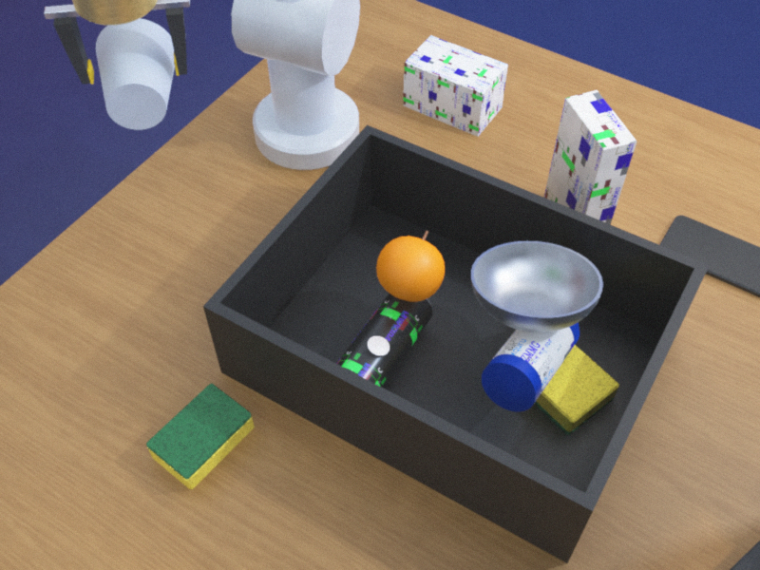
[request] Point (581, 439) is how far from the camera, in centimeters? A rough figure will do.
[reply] Roughly 87 centimetres
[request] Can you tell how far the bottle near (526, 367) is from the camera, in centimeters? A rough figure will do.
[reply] Roughly 79 centimetres
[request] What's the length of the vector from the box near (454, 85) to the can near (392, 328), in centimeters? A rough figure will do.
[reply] Roughly 38 centimetres
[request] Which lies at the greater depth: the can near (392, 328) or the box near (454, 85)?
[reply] The box
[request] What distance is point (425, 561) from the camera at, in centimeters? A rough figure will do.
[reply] Roughly 79 centimetres
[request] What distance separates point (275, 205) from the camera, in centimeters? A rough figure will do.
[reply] Roughly 107 centimetres
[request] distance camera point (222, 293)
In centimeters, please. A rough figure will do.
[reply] Roughly 83 centimetres
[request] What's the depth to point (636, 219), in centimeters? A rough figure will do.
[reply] Roughly 105 centimetres
